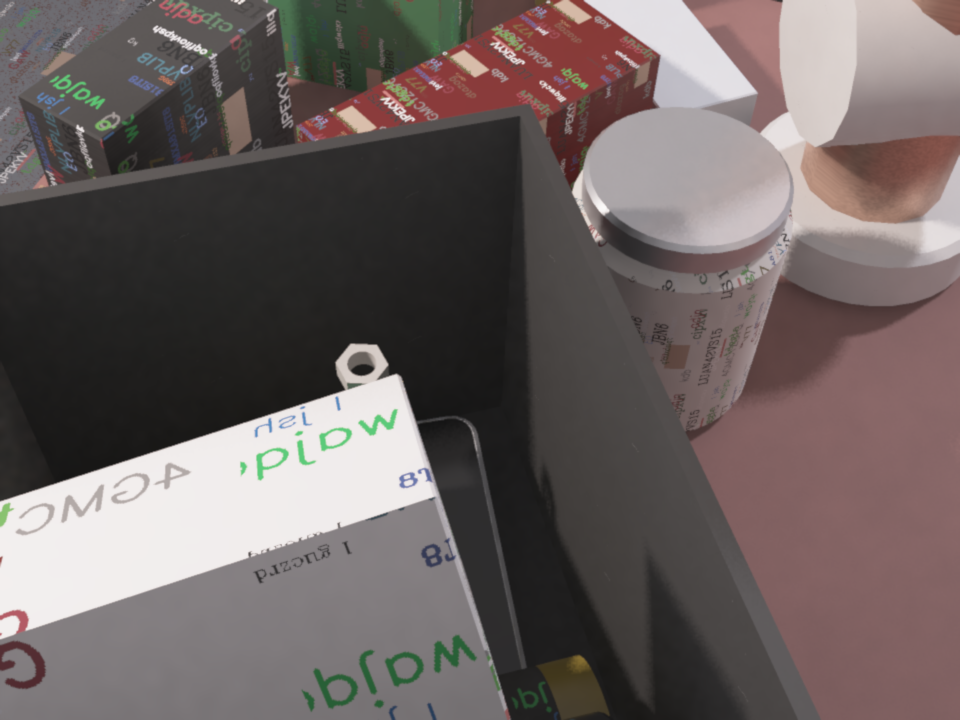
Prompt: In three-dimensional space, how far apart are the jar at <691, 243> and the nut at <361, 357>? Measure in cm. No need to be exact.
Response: 13 cm.

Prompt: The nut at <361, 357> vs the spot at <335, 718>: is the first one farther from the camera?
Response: Yep.

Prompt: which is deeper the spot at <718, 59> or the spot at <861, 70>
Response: The spot at <718, 59>.

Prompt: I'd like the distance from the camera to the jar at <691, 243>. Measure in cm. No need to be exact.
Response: 46 cm.

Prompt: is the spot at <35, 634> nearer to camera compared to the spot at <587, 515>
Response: Yep.

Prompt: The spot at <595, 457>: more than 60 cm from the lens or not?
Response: Nope.

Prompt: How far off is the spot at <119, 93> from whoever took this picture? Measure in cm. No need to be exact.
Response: 41 cm.

